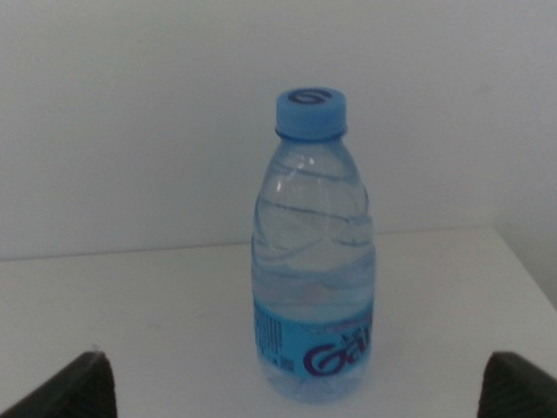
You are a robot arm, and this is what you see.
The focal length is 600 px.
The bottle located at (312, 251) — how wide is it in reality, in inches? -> about 2.5 inches
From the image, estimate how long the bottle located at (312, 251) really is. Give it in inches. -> about 6.5 inches
